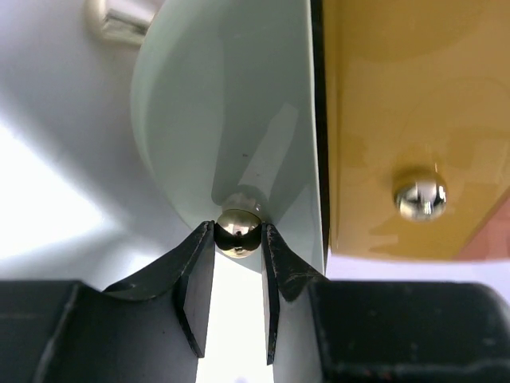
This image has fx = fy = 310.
tool tip to the round metal drawer knob seen at 420,201 (inches): 3.2
